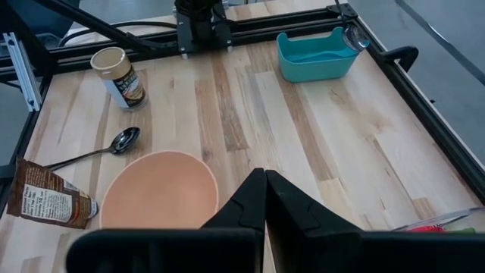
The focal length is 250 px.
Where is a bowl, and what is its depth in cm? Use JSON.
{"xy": [162, 196], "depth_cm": 37.1}
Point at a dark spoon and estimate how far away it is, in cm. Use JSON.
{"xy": [125, 139], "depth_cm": 43.0}
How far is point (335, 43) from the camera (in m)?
0.531
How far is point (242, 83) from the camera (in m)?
0.523
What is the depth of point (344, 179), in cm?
39.3
